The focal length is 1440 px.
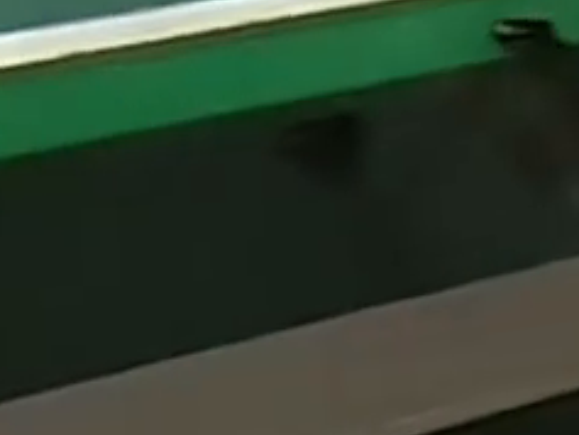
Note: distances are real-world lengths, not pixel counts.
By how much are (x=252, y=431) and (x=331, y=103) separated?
0.242 m

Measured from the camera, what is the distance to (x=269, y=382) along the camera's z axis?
0.706m

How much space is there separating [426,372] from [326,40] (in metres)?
0.487

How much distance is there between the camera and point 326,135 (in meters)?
0.883

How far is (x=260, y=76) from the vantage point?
44.96 inches

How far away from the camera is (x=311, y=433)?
70.1 centimetres

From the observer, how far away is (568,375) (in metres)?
0.677

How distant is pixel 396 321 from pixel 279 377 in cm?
6.4

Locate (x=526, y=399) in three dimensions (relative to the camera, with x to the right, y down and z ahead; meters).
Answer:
(0.113, 0.087, 0.678)

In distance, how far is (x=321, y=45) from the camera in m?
1.129

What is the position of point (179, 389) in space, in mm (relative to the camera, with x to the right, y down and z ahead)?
(-53, 84, 708)

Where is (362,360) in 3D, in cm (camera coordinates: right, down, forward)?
(3.6, 7.0, 69.9)

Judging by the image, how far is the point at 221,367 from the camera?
70.9 cm

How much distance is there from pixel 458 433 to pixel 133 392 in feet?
0.523

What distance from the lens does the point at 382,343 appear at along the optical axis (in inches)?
27.42

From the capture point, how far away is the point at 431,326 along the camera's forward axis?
2.270 feet
